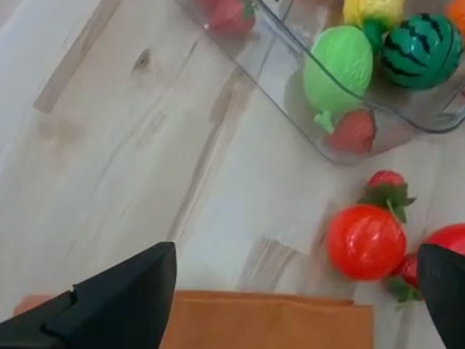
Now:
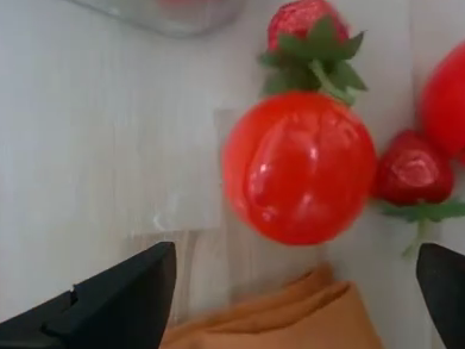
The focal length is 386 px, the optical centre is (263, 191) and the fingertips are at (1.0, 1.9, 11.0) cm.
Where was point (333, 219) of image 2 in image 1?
[373, 271]
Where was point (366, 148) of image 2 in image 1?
[401, 245]
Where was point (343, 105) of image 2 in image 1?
[397, 222]
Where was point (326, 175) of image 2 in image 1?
[380, 249]
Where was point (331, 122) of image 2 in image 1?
[391, 226]
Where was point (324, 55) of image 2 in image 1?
[394, 199]
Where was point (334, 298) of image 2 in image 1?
[360, 307]
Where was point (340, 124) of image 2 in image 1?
[395, 229]
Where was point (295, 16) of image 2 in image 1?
[388, 177]
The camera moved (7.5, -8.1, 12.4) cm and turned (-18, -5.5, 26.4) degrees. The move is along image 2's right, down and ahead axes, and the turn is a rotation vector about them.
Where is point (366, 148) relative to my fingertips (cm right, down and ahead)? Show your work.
Match in image 1: (401, 245)
Lens distortion: small
With the camera's turn undone = (401, 245) rotated by (18, 5.5, -26.4) degrees = (430, 45)
Parallax in y = 45 - 148 = -103 px
Pixels from centre = 45 - 191 = -146 px
Depth = (focal length · move down - pixels from centre · move ahead) / parallax = (386 · (-8.1) - (-146) · 12.4) / (-103) = (-3126.6 - (-1810.4)) / (-103) = -1316.2 / (-103) = 12.8 cm
Right of the camera = (x - centre x) · depth / focal length = (366 - 263) · 12.8 / 386 = 3.4 cm
Down from the camera = (y - centre y) · depth / focal length = (148 - 191) · 12.8 / 386 = -1.4 cm
Offset = (right, down, depth) - fingertips = (3.4, -1.4, 12.8) - (1.0, 1.9, 11.0) = (2.4, -3.3, 1.8) cm
Would the fingertips close on that exact spot? no
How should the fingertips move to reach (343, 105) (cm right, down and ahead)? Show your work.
Match in image 1: (397, 222)
Lens distortion: small
With the camera's turn undone = (397, 222) rotated by (18, 5.5, -26.4) degrees = (418, 23)
Parallax in y = 23 - 105 = -82 px
Pixels from centre = 23 - 191 = -168 px
Depth = (focal length · move down - pixels from centre · move ahead) / parallax = (386 · (-8.1) - (-168) · 12.4) / (-82) = (-3126.6 - (-2083.2)) / (-82) = -1043.4 / (-82) = 12.7 cm
Right of the camera = (x - centre x) · depth / focal length = (343 - 263) · 12.7 / 386 = 2.6 cm
Down from the camera = (y - centre y) · depth / focal length = (105 - 191) · 12.7 / 386 = -2.8 cm
Offset = (right, down, depth) - fingertips = (2.6, -2.8, 12.7) - (1.0, 1.9, 11.0) = (1.6, -4.7, 1.7) cm
Would the fingertips close on that exact spot? no
